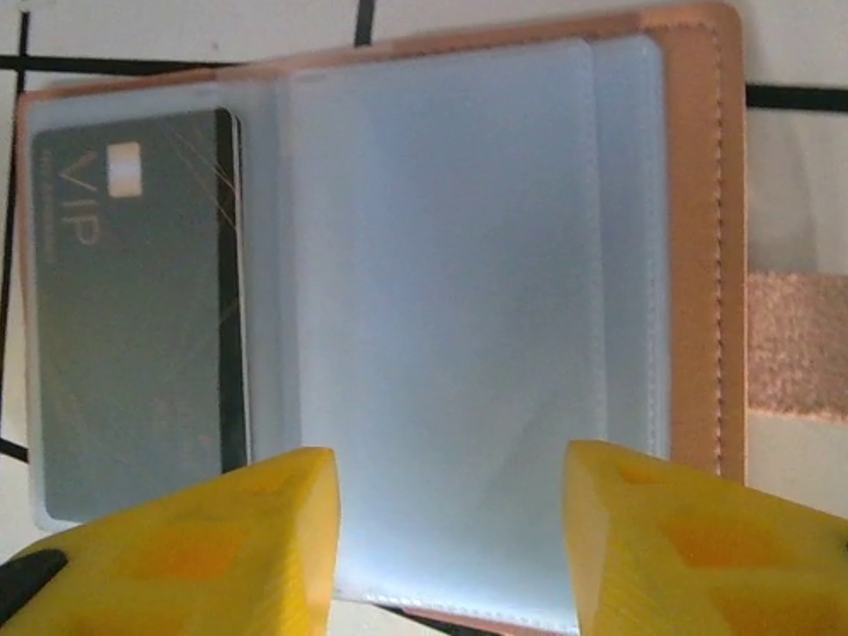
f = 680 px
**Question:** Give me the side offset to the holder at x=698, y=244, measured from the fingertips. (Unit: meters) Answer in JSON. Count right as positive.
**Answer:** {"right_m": 0.039}

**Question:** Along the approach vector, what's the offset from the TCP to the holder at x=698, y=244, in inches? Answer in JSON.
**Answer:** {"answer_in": 0.9}

